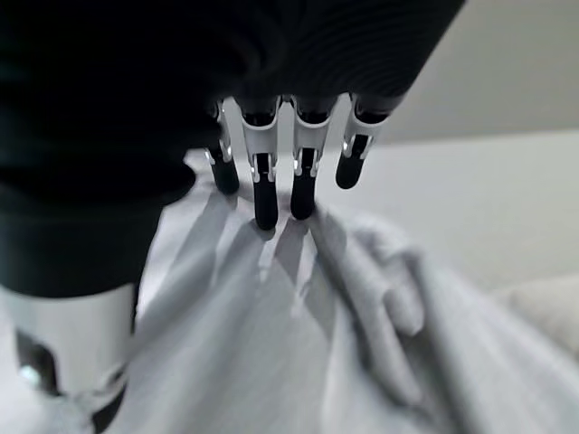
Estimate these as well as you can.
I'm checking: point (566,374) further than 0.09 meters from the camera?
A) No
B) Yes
B

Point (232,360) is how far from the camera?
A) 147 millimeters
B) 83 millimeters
A

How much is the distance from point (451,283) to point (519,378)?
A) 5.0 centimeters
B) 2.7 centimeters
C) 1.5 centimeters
A

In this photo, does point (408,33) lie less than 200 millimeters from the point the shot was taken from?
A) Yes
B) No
A

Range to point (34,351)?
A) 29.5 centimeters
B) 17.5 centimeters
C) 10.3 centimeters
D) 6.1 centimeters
D

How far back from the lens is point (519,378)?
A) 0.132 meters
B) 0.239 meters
A

